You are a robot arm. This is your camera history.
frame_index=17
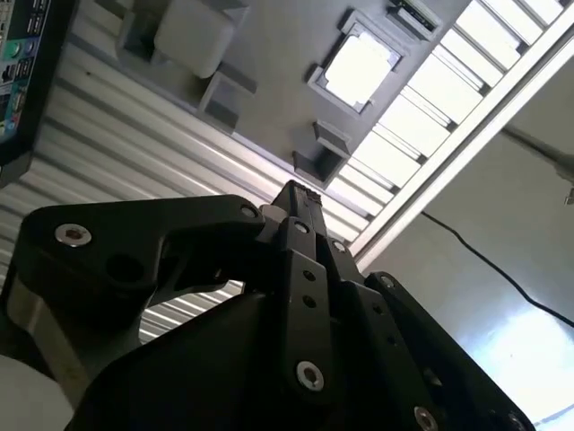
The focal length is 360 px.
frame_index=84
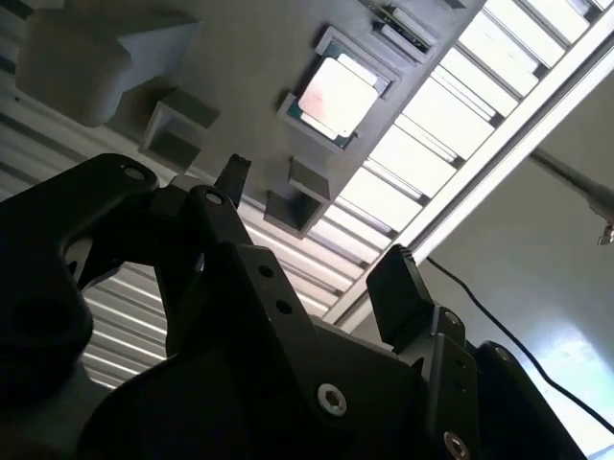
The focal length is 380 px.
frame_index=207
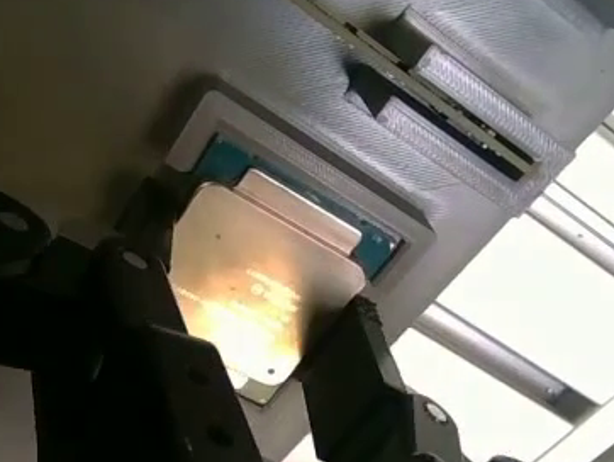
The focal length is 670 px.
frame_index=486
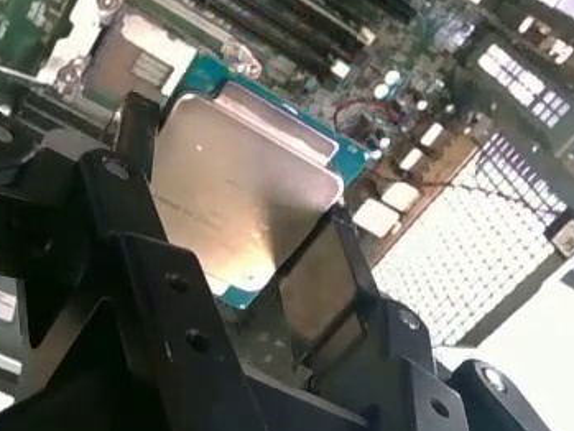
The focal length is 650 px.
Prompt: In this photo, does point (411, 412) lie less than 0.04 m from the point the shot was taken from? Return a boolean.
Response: False

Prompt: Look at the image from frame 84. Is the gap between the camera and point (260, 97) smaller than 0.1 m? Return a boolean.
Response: False

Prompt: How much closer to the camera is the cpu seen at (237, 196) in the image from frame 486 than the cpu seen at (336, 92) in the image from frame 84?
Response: 0.105 m

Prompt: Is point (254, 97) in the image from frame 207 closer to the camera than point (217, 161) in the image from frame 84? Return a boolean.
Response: True

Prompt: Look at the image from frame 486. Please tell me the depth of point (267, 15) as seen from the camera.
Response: 0.332 m

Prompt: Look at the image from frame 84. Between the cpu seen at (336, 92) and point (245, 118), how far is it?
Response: 0.067 m

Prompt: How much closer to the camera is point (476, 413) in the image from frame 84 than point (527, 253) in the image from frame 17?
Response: 1.232 m

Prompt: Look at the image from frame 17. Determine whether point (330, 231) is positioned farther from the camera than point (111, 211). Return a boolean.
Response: True

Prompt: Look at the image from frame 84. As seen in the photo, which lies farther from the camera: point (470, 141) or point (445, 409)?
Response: Point (470, 141)

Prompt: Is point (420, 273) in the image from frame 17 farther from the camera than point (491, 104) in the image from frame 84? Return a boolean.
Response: True

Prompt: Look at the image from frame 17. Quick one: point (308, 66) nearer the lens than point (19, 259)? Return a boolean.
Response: False

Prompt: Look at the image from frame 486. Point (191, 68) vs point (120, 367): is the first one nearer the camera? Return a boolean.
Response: False

